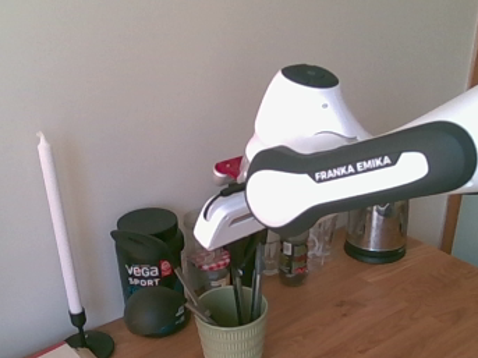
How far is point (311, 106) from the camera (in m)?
0.631
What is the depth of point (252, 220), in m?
0.780
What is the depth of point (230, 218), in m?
0.734
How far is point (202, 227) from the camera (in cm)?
74.8
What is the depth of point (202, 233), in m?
0.752
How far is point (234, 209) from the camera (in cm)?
72.7
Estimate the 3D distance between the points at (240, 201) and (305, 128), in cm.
13.9
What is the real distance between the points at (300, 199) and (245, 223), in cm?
21.5
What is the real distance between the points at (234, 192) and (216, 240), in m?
0.073
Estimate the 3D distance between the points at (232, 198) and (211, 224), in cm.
4.5
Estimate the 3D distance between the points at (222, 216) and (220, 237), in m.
0.044
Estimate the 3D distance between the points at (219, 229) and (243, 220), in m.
0.044
